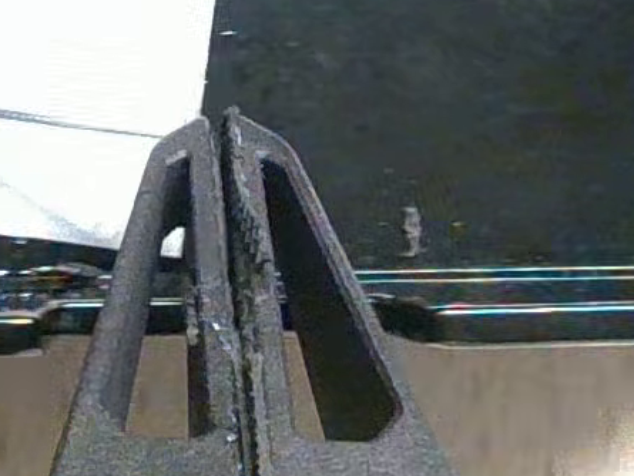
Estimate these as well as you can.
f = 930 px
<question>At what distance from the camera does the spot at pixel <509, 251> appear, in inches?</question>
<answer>6.3 in</answer>
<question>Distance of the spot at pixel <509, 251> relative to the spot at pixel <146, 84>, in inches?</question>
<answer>2.6 in</answer>
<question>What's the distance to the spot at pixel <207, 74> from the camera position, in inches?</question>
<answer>5.8 in</answer>
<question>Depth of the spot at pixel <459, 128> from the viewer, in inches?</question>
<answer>6.2 in</answer>
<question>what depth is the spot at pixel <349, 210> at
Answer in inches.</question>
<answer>6.1 in</answer>
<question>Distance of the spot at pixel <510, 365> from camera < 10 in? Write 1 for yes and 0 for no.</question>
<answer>1</answer>
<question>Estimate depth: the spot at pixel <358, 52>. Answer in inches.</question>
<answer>6.1 in</answer>
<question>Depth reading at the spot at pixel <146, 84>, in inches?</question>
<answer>5.7 in</answer>
